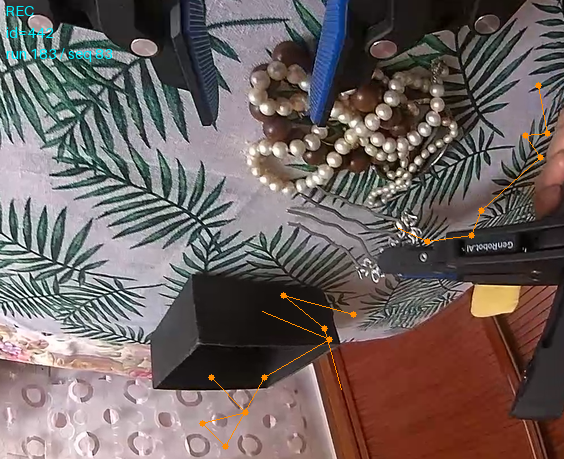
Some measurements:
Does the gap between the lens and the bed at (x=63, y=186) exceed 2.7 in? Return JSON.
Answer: {"result": true}
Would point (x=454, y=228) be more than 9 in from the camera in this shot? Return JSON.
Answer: {"result": true}
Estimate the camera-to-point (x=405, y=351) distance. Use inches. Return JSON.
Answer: {"result_in": 43.5}
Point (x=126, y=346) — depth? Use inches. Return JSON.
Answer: {"result_in": 40.5}
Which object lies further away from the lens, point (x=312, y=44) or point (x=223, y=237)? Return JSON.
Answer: {"result": "point (x=223, y=237)"}
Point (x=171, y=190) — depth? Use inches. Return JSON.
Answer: {"result_in": 7.3}
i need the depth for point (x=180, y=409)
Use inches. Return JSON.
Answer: {"result_in": 71.8}
